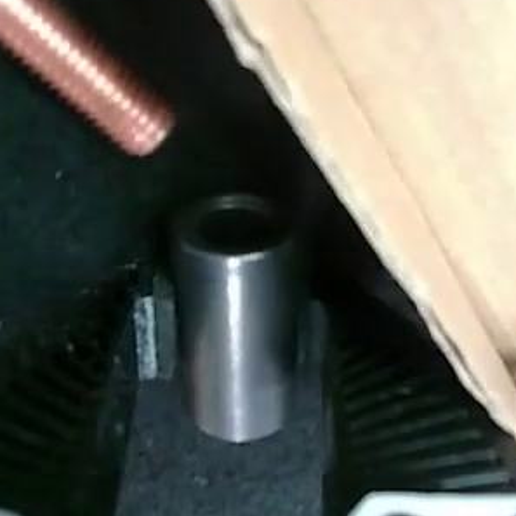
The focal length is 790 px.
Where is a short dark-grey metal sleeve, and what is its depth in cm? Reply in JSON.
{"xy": [235, 292], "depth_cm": 11.1}
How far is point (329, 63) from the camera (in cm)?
10.9
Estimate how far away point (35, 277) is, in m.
0.128
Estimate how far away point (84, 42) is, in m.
0.108
